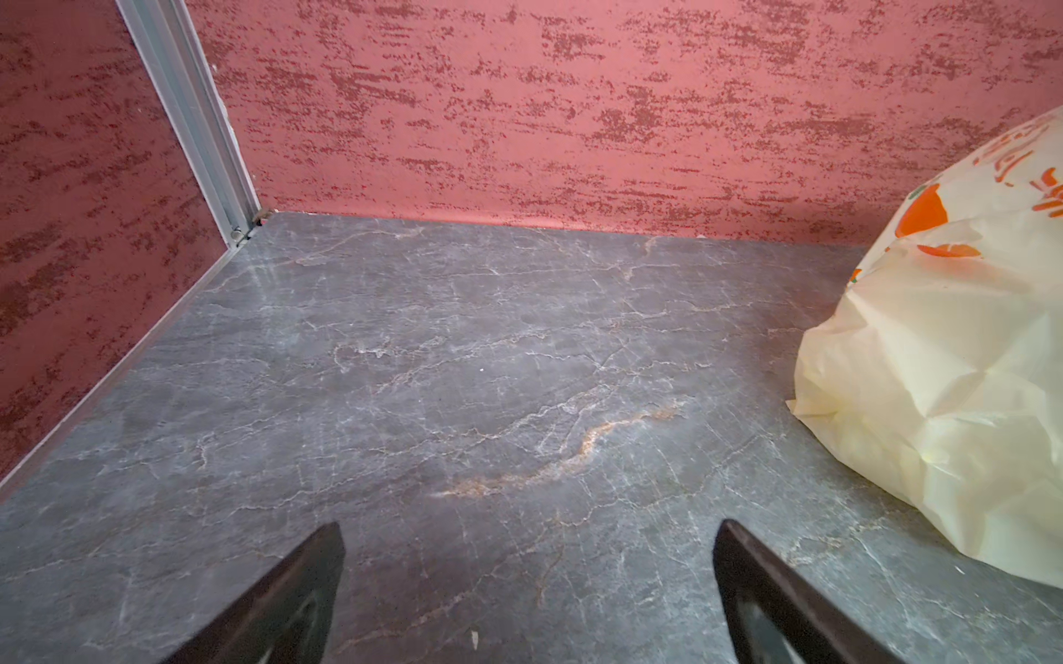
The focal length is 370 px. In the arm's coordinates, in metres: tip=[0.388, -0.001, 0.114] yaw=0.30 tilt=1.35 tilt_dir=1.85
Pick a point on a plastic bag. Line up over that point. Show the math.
Plastic bag: pixel (928, 377)
Going straight down, the gripper lands at: (502, 657)
Gap right in the image ≈ 0.207 m
Gap up in the image ≈ 0.089 m
Image right, in the arm's axes = (cos(yaw), sin(yaw)) = (cos(0.30), sin(0.30)) = (0.955, 0.296)
Image up, in the arm's axes = (-sin(yaw), cos(yaw)) = (-0.296, 0.955)
Move = gap right × image right + gap up × image up = 0.207 × (0.955, 0.296) + 0.089 × (-0.296, 0.955) = (0.171, 0.146) m
Goal = tip + move = (0.388, -0.001) + (0.171, 0.146) = (0.559, 0.145) m
Length of the move = √(0.171² + 0.146²) = 0.225 m
Lined up before moving (within 0.02 m)? 0.225 ≥ 0.02, so no
